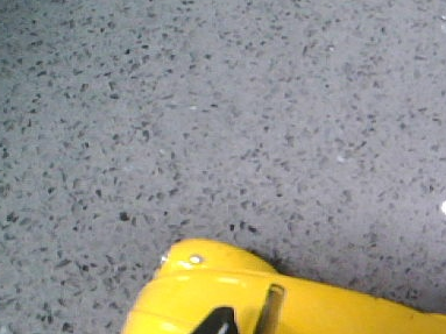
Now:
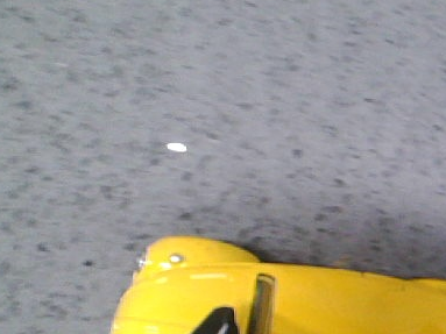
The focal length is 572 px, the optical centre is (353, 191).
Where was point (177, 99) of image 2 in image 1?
out of view
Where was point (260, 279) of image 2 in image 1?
moved
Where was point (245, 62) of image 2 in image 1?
out of view
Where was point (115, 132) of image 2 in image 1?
out of view
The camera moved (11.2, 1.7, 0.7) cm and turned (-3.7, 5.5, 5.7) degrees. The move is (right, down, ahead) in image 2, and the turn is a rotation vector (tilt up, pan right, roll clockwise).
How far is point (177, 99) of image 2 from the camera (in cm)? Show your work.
Same point in image 1: out of view, so can't triangulate
Estimated depth ~ 17.9 cm
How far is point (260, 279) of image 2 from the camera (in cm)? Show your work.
Same point in image 1: it moved, so can't triangulate
Estimated depth ~ 13.0 cm
